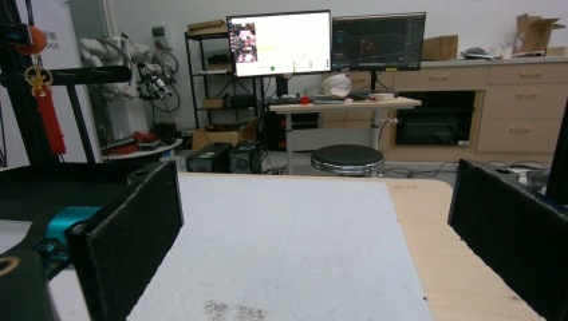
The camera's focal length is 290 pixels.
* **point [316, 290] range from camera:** 24 centimetres
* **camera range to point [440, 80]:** 234 centimetres
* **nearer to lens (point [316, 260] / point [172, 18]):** Point [316, 260]
